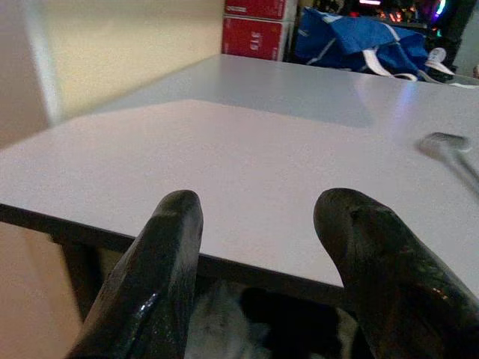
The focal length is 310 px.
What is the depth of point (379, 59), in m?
0.909
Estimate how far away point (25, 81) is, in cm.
31.1
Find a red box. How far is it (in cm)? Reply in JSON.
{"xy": [254, 26], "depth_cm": 83.6}
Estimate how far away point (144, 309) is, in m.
0.055
